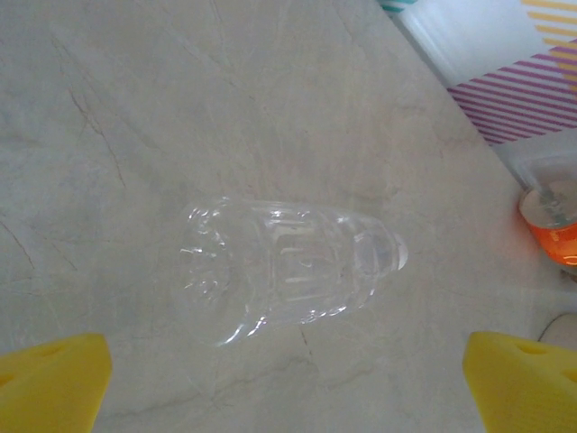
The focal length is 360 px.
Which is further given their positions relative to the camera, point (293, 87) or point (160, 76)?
point (293, 87)

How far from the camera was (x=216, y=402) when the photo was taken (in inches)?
8.01

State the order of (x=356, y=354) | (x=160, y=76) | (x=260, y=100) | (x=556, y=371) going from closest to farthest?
(x=556, y=371) < (x=160, y=76) < (x=260, y=100) < (x=356, y=354)

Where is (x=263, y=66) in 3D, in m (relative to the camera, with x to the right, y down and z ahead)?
(-0.013, -0.097, 0.225)

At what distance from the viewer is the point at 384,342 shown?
0.27 metres

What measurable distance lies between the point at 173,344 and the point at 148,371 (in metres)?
0.02

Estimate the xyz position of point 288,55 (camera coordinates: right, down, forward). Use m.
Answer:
(0.003, -0.108, 0.235)

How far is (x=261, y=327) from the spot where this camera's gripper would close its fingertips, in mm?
131

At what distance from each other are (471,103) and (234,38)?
9.49 inches

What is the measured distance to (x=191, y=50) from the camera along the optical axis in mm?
201

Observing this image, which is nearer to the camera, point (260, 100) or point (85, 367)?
point (85, 367)

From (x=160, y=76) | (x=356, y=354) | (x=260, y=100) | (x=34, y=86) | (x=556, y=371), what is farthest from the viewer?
(x=356, y=354)

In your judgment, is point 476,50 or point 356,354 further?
point 476,50

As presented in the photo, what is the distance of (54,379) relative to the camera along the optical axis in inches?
2.84

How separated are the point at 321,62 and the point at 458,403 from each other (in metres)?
0.32

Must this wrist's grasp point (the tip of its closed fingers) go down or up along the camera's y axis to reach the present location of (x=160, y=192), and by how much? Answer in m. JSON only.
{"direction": "up", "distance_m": 0.049}

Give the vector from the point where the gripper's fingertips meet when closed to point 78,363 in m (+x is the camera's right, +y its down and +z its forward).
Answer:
(-0.047, -0.002, -0.013)

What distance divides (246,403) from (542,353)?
17.9 cm

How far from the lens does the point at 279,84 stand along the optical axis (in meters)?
0.23

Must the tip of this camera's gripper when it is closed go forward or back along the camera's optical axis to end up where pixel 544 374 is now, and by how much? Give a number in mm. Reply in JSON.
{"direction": "back", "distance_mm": 26}

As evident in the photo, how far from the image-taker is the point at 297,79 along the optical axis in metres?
0.24

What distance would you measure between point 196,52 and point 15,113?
9.7 cm

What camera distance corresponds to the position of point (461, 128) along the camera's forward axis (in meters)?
0.33

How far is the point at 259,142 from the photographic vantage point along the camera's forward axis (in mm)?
222

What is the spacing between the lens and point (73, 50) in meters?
0.17

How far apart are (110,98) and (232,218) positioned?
0.296ft

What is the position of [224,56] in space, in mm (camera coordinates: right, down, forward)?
(-35, -97, 212)
